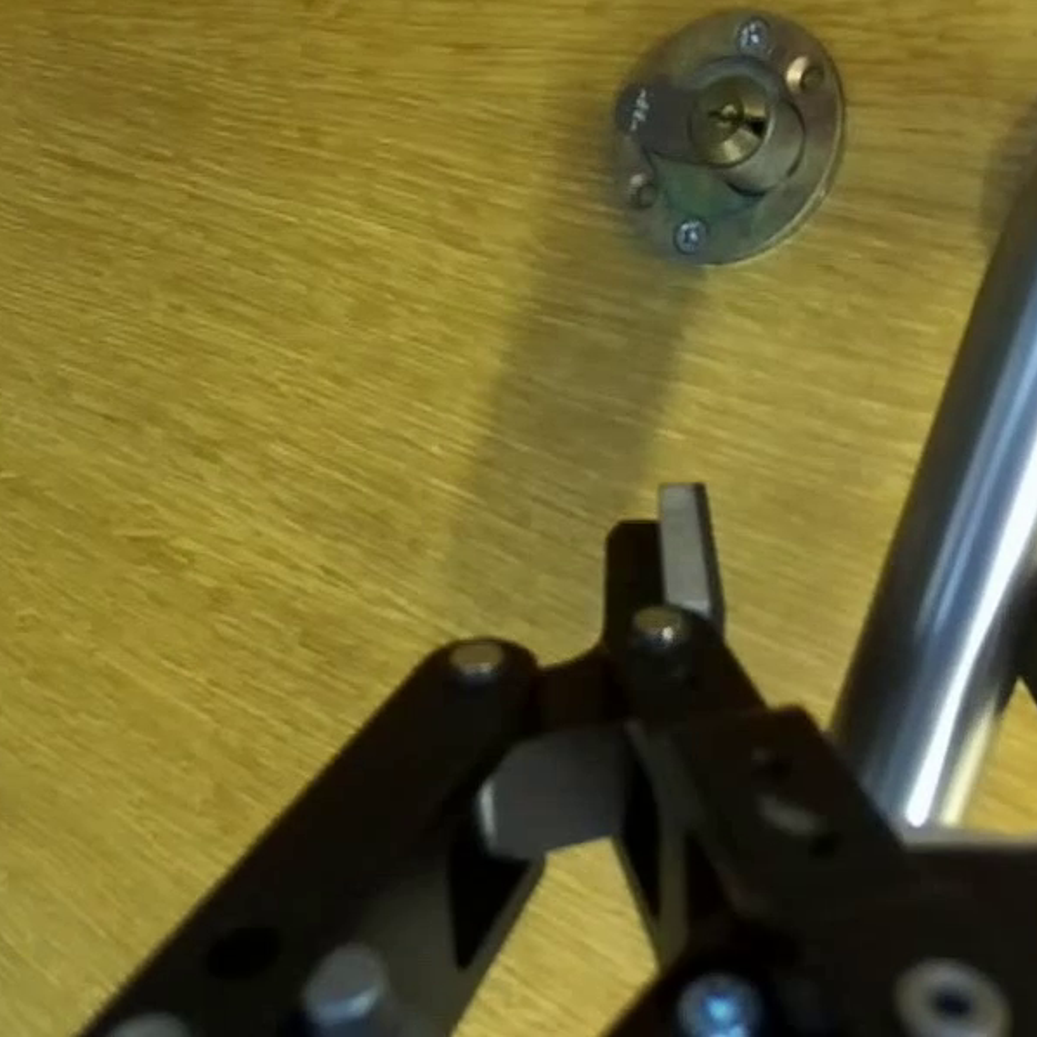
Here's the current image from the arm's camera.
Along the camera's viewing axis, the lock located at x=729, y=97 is 21 cm out.
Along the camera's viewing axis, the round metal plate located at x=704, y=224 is 22 cm out.
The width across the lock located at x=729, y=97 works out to 4 cm.
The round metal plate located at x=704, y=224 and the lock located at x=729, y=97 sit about 3 cm from each other.
